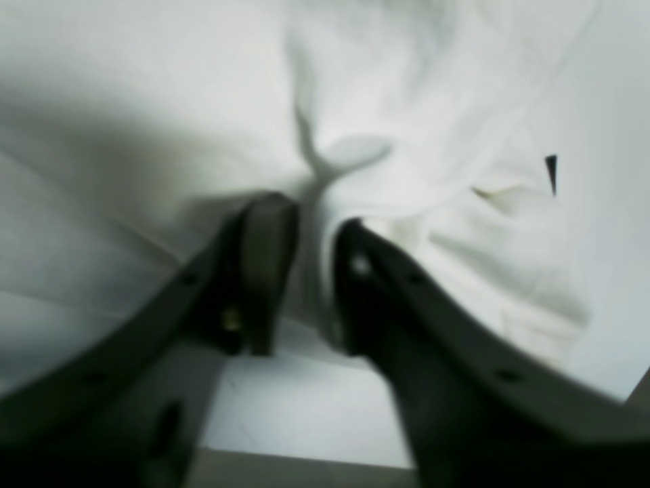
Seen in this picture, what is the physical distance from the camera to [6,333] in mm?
142

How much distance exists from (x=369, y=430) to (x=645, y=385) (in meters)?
0.209

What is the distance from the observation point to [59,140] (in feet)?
0.362

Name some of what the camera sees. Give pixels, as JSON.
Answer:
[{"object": "small black tag", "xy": [552, 171]}]

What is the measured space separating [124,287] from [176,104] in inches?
3.02

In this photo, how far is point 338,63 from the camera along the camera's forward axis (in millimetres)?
120

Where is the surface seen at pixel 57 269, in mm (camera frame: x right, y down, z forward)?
(-104, 10, 138)

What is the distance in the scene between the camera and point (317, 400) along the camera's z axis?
0.185 metres

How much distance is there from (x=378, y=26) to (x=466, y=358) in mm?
106

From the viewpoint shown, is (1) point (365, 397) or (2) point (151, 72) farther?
(1) point (365, 397)

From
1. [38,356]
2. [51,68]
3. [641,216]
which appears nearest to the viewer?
[51,68]

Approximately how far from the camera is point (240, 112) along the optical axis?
119 millimetres

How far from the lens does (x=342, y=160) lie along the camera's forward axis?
0.408ft

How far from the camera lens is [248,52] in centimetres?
11.6

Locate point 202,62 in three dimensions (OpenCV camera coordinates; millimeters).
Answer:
(-38, -57, 114)

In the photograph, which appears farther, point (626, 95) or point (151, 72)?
point (626, 95)

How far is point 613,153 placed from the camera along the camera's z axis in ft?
0.635

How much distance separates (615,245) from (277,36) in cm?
21.3
